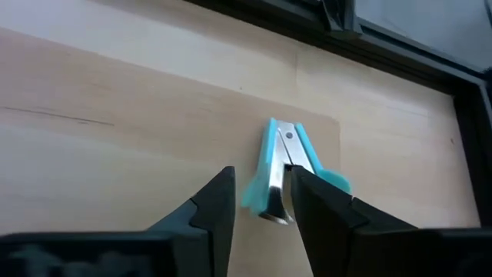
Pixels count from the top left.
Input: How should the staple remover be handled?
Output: Grip it gently by its sides and keep clear of the metal jaw tips.
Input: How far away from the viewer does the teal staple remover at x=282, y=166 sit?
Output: Its depth is about 4.8 inches.
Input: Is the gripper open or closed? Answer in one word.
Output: Open
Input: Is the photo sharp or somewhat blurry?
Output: The photo is somewhat blurry, with soft edges on the objects.
